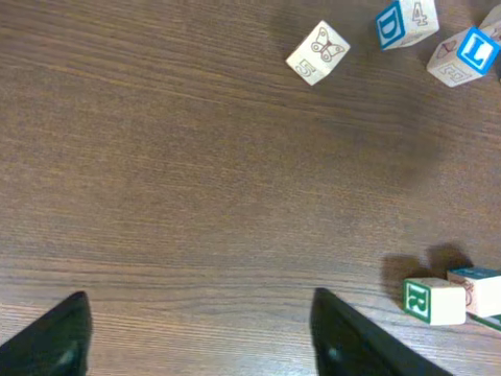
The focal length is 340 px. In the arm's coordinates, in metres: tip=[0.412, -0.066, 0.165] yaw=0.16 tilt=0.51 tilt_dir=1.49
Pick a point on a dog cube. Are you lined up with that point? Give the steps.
Dog cube: at (433, 296)
Where the gripper would land: (173, 240)
Error right in the image ≈ 0.203 m
Error up in the image ≈ -0.043 m
Image right, in the arm's axes = (cos(yaw), sin(yaw)) = (cos(0.16), sin(0.16)) = (0.987, 0.159)
Image up, in the arm's axes = (-sin(yaw), cos(yaw)) = (-0.159, 0.987)
Move = error right × image right + error up × image up = 0.203 × (0.987, 0.159) + (-0.043) × (-0.159, 0.987) = (0.207, -0.010) m
Goal = tip + move = (0.412, -0.066) + (0.207, -0.010) = (0.619, -0.076) m
Length of the move = √(0.207² + (-0.010)²) = 0.207 m
Lined up (within 0.02 m)? 0.207 ≥ 0.02, so no
